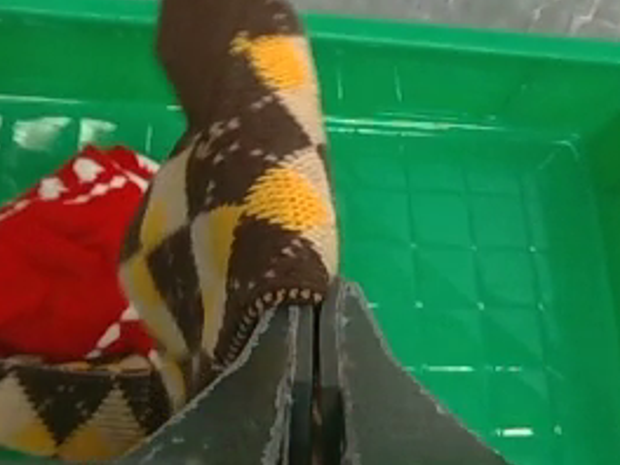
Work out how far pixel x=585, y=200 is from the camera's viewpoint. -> about 411 millimetres
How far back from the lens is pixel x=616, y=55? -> about 367 millimetres
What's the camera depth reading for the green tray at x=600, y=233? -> about 405 millimetres
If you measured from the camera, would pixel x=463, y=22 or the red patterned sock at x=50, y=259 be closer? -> the red patterned sock at x=50, y=259
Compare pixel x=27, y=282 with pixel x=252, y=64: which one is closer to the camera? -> pixel x=252, y=64
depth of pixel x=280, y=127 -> about 155 millimetres
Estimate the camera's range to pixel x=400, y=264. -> about 381 millimetres
